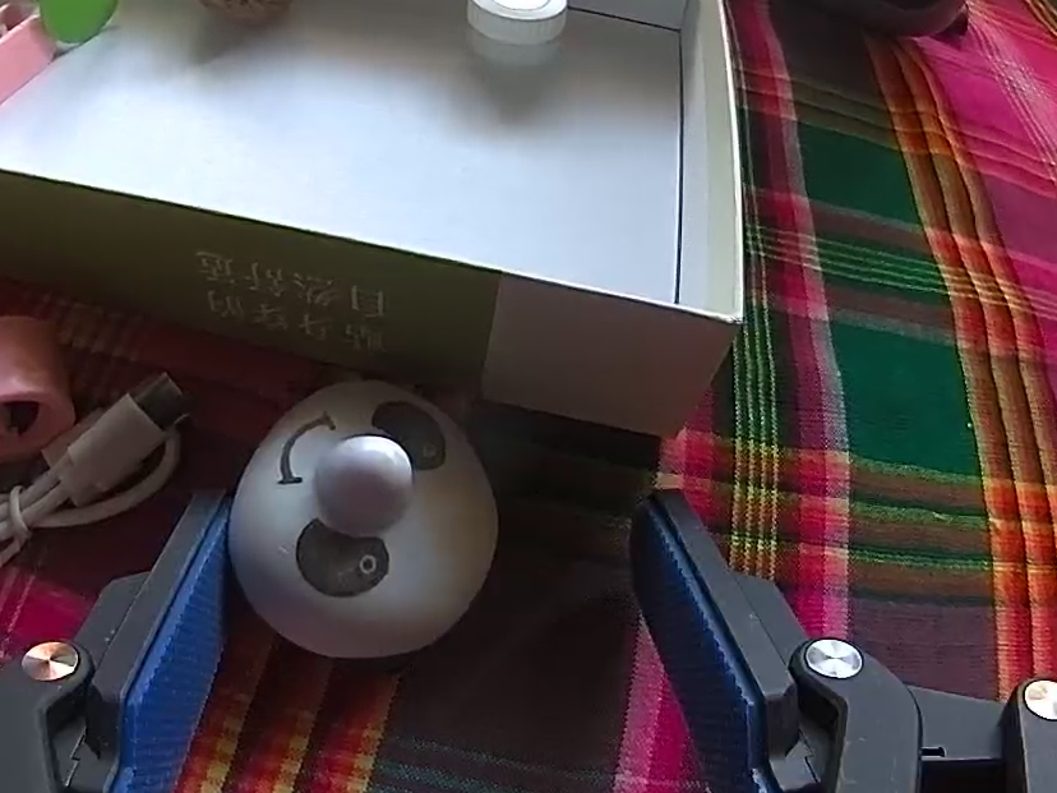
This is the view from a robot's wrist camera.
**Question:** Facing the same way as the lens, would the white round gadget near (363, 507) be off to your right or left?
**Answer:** left

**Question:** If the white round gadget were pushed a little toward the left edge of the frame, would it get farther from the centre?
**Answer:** yes

